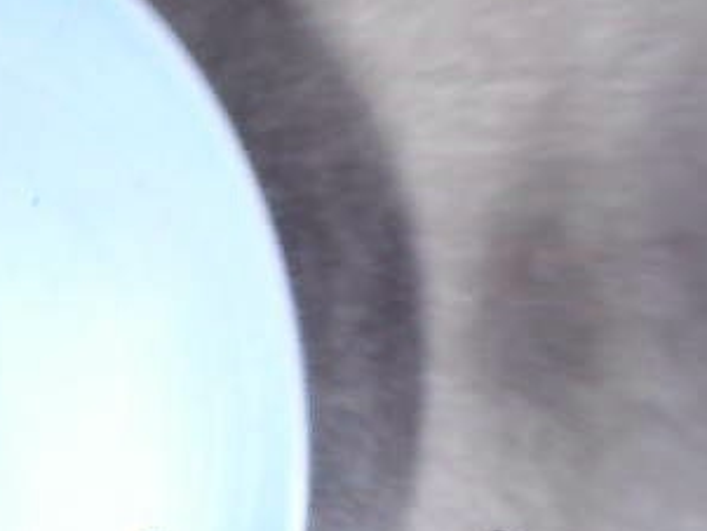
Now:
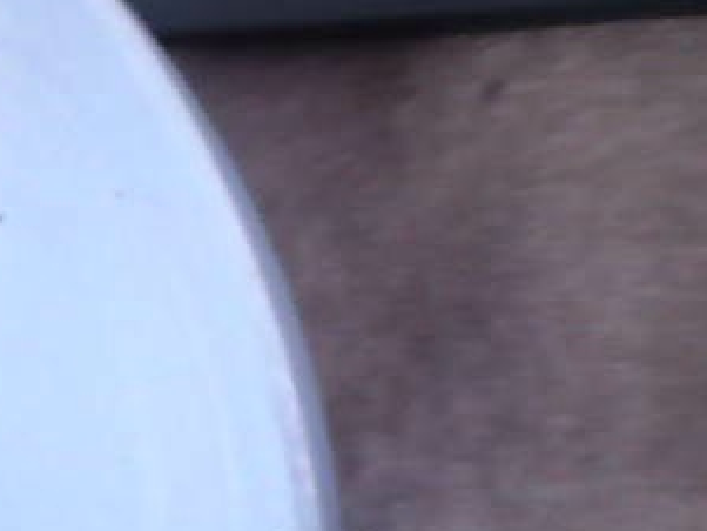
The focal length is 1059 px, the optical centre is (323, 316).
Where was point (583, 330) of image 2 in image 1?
[371, 196]
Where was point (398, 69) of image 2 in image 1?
out of view
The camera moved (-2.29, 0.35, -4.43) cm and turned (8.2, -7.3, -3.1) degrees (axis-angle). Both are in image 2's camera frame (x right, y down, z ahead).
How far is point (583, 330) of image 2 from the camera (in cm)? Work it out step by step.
Match in image 1: (371, 196)
Lens distortion: small
With the camera's turn undone = (371, 196) rotated by (-8.2, 7.3, 3.1) degrees = (510, 354)
Parallax in x = 510 - 583 = -73 px
Pixels from centre = 510 - 323 = 187 px
Depth = (focal length · move right - pixels from centre · move ahead) / parallax = (1059 · (-2.29) - 187 · (-4.43)) / (-73) = (-2425.11 - (-828.41)) / (-73) = -1596.7 / (-73) = 21.9 cm
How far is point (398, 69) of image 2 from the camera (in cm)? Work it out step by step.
Match in image 1: out of view, so can't triangulate
Depth ≈ 25.4 cm
